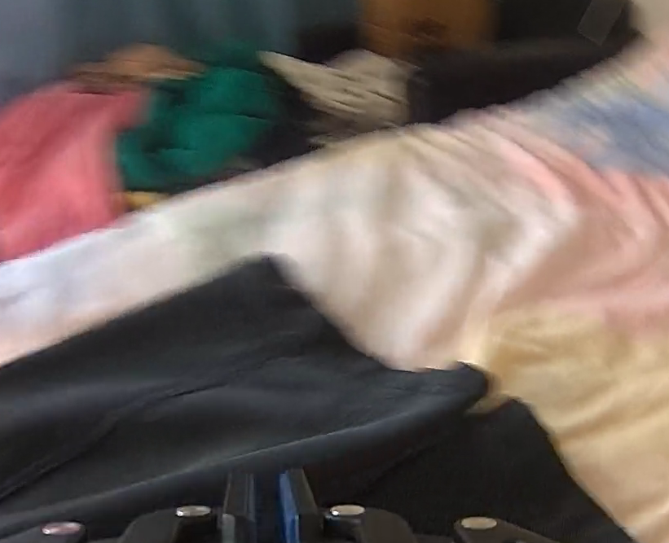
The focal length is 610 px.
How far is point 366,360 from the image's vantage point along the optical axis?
0.379 metres

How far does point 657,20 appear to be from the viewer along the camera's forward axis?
124.0 centimetres

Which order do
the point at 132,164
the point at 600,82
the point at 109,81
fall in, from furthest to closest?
1. the point at 109,81
2. the point at 132,164
3. the point at 600,82

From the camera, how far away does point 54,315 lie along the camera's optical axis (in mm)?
430

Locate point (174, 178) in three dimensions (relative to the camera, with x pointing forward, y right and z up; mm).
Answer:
(1057, -282, 170)

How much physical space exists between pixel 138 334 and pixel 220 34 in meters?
1.272

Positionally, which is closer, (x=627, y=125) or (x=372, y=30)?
(x=627, y=125)

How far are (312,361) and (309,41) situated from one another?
1.382 meters

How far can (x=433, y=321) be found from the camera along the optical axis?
0.413 meters

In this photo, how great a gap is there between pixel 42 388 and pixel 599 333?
36.9 centimetres

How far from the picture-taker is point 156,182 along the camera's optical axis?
1052mm

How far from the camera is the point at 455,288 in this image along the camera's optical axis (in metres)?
0.441

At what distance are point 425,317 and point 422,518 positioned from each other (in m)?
0.179

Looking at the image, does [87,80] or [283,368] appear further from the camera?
[87,80]

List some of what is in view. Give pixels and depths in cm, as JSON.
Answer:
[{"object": "bed", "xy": [615, 292], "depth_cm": 42.2}, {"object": "black garment", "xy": [118, 398], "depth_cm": 33.4}]

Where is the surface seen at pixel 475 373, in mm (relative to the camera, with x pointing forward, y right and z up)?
(323, 78, -54)

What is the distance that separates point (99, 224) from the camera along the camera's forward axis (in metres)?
0.998

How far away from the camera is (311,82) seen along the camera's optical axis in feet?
3.915
